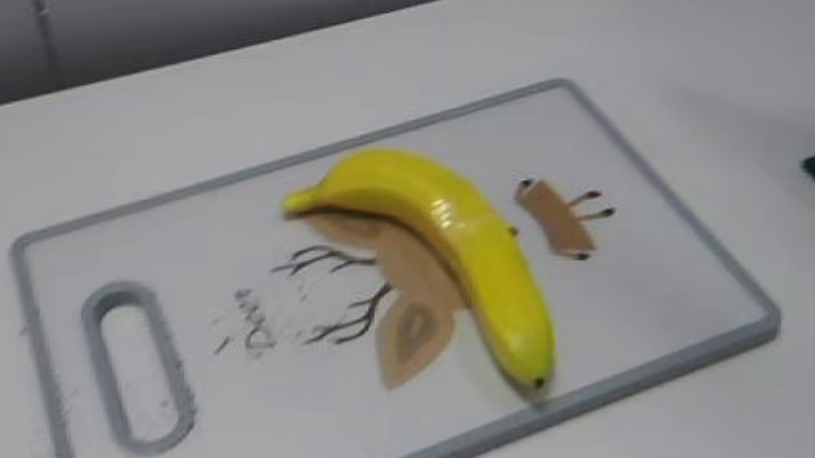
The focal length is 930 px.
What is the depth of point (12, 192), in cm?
56.3
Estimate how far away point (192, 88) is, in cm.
61.1
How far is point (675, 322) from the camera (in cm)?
46.9
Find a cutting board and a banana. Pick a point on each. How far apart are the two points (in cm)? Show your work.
Cutting board: at (208, 375), depth ≈ 46.9 cm
Banana: at (398, 185), depth ≈ 49.4 cm
Difference across the image ≈ 13.9 cm
Depth difference = 49.4 − 46.9 = 2.5 cm
Distance = √(difference across the image² + depth difference²) = √(13.9² + 2.5²) = 14.1 cm
